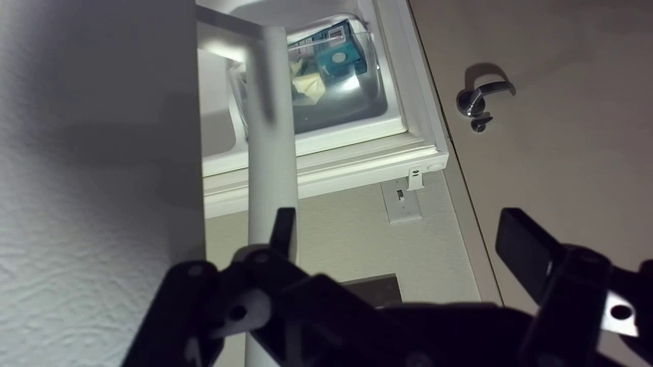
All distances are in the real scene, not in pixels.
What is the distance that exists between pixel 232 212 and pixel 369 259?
310 mm

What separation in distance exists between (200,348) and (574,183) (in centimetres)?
96.4

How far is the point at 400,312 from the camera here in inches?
3.72

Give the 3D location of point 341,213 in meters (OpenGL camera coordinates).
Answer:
(0.028, -0.067, -0.844)

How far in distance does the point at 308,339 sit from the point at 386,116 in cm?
48.6

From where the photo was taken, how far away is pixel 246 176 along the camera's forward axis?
0.612 meters

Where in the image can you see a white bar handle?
(272, 168)

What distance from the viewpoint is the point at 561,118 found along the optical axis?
2.989 feet

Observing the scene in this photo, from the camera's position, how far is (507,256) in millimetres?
153

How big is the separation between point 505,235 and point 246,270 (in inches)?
4.20

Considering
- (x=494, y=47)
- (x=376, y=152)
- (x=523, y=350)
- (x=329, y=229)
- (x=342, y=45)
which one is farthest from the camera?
(x=494, y=47)

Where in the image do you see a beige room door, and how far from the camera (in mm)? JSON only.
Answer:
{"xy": [561, 168], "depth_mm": 866}

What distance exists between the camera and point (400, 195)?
0.815 metres

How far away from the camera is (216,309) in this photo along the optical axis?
0.109m

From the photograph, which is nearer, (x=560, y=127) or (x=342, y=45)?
(x=342, y=45)

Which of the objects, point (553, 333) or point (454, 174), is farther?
point (454, 174)

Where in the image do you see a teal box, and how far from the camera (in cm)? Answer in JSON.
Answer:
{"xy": [341, 57], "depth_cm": 54.8}

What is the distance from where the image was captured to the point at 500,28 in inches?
40.21

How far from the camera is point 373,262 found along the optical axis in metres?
0.804

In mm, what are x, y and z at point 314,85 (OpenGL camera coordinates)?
(-21, 143, -542)
